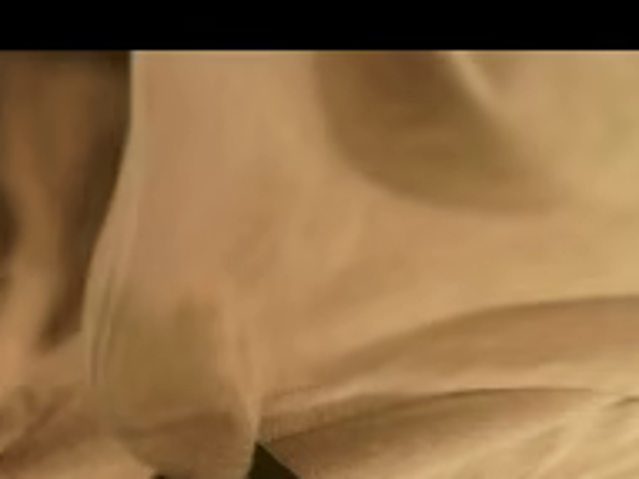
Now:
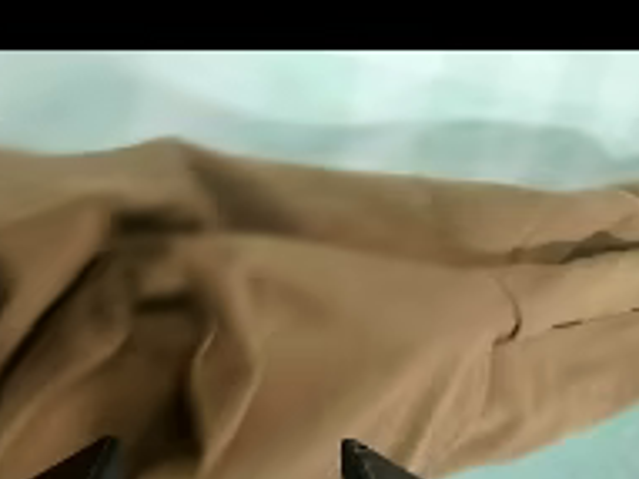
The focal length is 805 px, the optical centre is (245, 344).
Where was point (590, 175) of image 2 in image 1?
out of view
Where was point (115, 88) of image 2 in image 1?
out of view
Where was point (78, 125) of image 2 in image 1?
out of view
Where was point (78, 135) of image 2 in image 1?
out of view
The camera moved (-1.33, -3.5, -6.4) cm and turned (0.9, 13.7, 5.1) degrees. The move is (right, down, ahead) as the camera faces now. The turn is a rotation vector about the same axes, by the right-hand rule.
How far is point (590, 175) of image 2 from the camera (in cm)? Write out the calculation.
In image 1: out of view, so can't triangulate
Estimated depth ≈ 37.7 cm
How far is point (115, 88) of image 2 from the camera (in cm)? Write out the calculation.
In image 1: out of view, so can't triangulate
Estimated depth ≈ 20.2 cm
